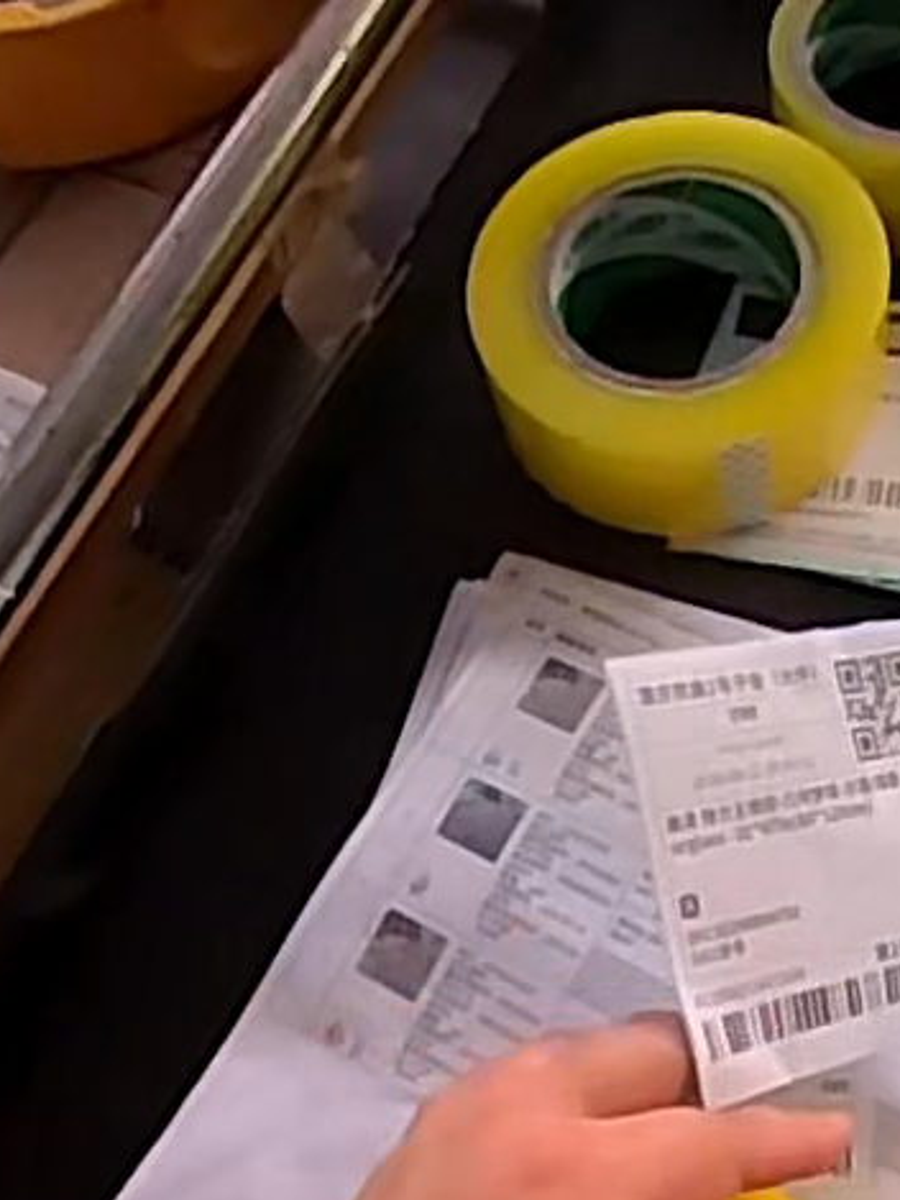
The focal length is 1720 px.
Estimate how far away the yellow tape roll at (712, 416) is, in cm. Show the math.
Opposite edges: (678, 111), (678, 541)
Real size ≈ 13.1 cm
Size in the image = 541 − 111 = 430 px
Distance = focal length × real size / size in the image = 1720 × 13.1 / 430 = 52.4 cm
